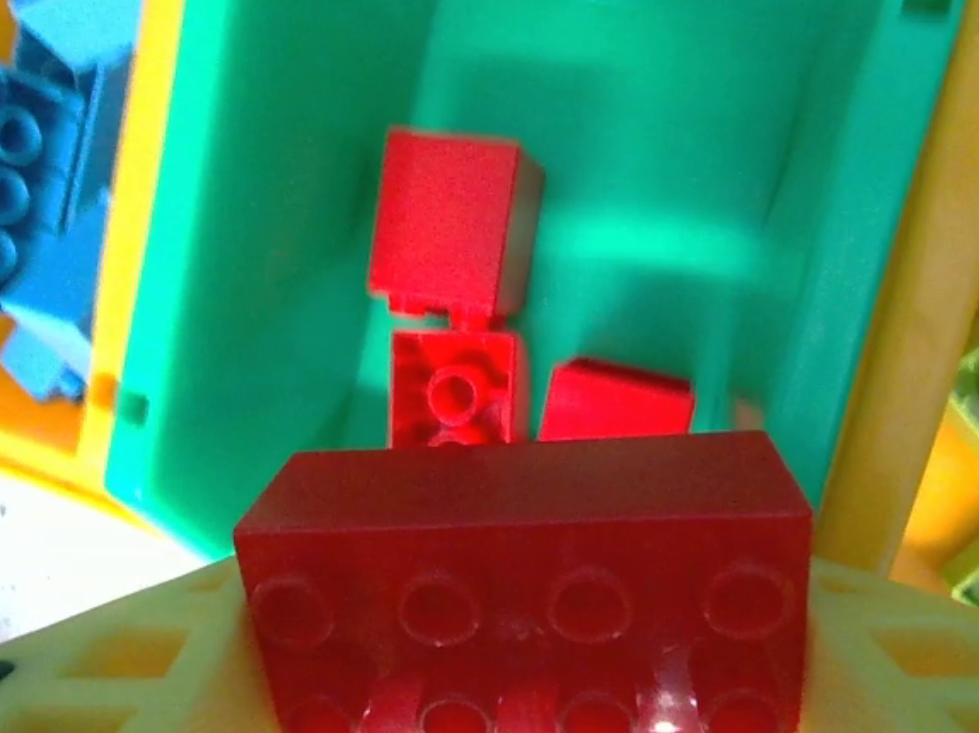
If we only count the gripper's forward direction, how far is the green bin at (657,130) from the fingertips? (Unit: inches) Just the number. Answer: 4.2
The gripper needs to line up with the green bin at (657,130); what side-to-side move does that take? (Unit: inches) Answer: 1.3 to the right
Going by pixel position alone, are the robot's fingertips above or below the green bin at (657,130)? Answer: below
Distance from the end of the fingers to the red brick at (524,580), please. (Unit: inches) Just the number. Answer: 1.0
